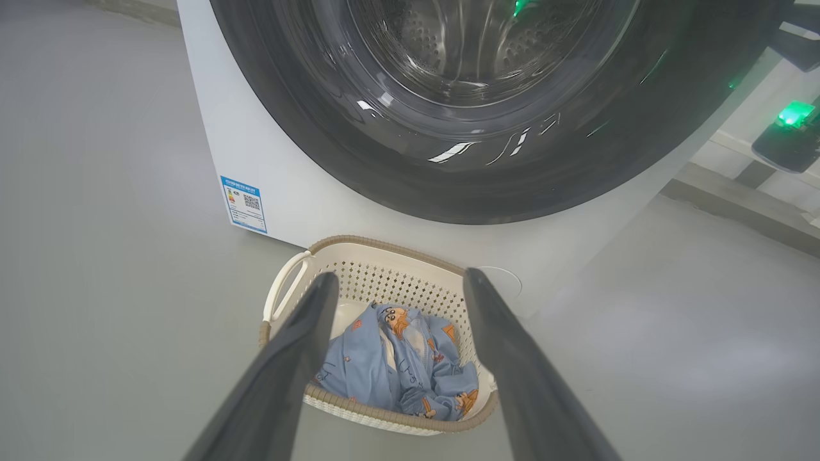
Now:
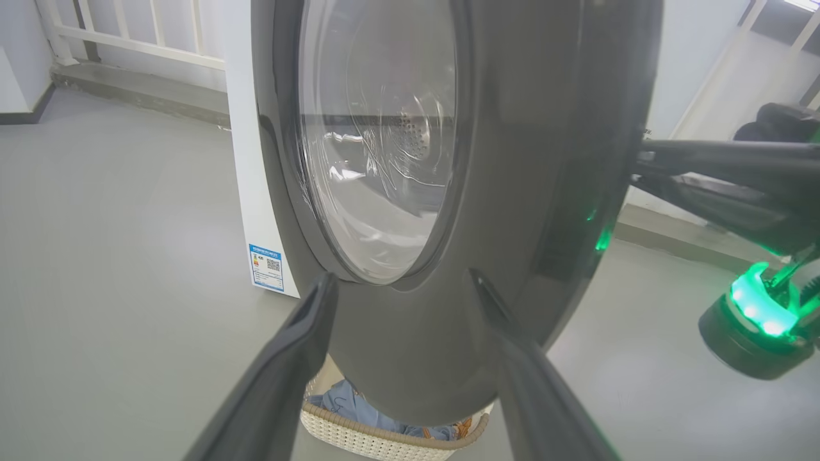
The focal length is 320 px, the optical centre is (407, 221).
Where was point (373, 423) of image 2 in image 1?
[365, 396]
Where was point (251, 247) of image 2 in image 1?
[223, 180]
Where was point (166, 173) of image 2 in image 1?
[134, 89]
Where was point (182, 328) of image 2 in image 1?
[149, 271]
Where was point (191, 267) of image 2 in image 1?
[161, 201]
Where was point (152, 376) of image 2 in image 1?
[114, 326]
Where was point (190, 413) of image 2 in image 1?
[158, 369]
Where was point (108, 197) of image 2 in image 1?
[66, 116]
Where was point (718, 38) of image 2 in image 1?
out of view
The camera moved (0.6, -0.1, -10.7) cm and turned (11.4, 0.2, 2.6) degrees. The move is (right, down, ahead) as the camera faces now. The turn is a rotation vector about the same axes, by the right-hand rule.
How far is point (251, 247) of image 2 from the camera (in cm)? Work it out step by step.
Match in image 1: (223, 180)
Lens distortion: small
Without the rotation = (223, 180) rotated by (-11.4, -0.2, -2.6) degrees = (222, 252)
Disparity in x = 222 - 251 = -29 px
Pixels from centre = 222 - 407 = -185 px
Depth = (focal length · move right - pixels from centre · move ahead) / disparity = (320 · 0.6 - (-185) · (-10.7)) / (-29) = (192 - 1979.5) / (-29) = -1787.5 / (-29) = 61.6 cm
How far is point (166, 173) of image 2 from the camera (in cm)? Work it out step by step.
Match in image 1: (134, 89)
Lens distortion: too large to triangulate
Estimated depth ≈ 98.3 cm
